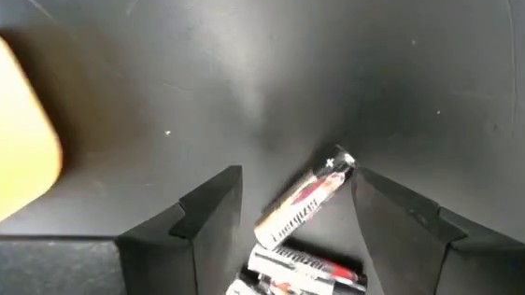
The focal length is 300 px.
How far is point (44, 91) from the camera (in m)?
0.148
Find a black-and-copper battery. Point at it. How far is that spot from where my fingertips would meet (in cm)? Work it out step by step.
Where the fingertips would meet: pixel (299, 183), depth: about 11.0 cm
Black-and-copper battery: pixel (312, 190), depth: about 11.5 cm
Forward = object depth - fingertip depth = 11.5 - 11.0 = 0.5 cm
Right of the fingertips: about 0.6 cm
Down from the fingertips: about 0.4 cm
Distance = sqrt(forward^2 + right^2 + down^2) = sqrt(0.5^2 + 0.6^2 + 0.4^2) = 0.9 cm
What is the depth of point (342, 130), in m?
0.125
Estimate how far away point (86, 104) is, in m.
0.146
